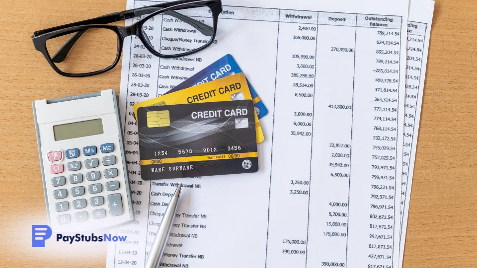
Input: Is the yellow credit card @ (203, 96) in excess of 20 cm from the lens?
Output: Yes
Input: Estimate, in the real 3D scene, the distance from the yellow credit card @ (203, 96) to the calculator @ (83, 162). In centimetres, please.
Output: 9.6 cm
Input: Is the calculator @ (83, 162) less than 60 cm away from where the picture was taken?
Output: Yes
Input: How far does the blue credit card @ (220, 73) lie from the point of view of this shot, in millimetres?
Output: 333 mm
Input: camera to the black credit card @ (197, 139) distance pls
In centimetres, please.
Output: 32.8 cm
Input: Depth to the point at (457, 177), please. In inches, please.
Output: 13.4 in
